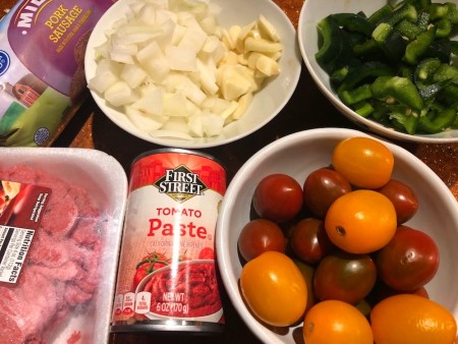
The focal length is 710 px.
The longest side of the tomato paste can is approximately 8.9 cm.
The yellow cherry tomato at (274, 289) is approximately 2.8 cm in width.
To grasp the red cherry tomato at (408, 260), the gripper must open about 2.9 cm.
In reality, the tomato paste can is 4.4 cm wide.
